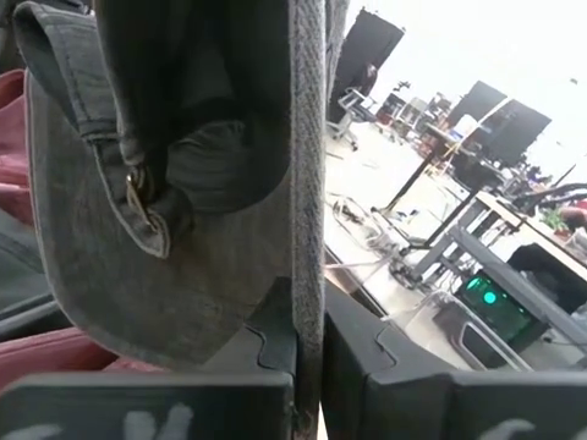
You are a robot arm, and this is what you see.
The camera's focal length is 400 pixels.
How far is point <396, 28> from where the picture was taken? Round it.
Answer: Approximately 4.2 m.
What depth would a depth sensor at the camera report for point <550, 194>? Round it.
Answer: Approximately 3.0 m.
Quick one: depth of point <576, 78>? Round it.
Answer: Approximately 3.4 m.
